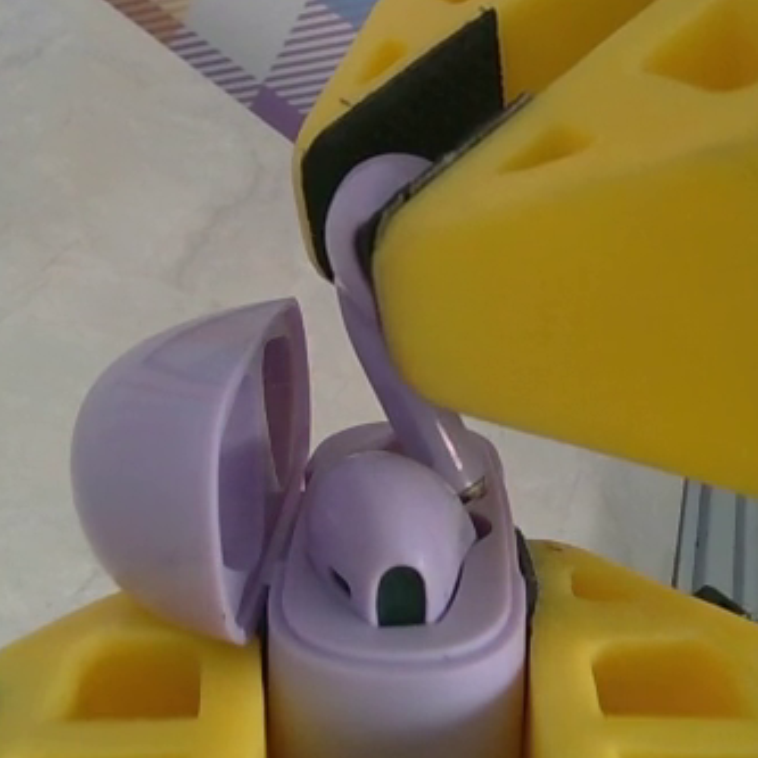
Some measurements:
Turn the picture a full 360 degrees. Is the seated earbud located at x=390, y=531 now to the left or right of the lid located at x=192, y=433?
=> right
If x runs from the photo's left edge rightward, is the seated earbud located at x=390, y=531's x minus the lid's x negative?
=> no
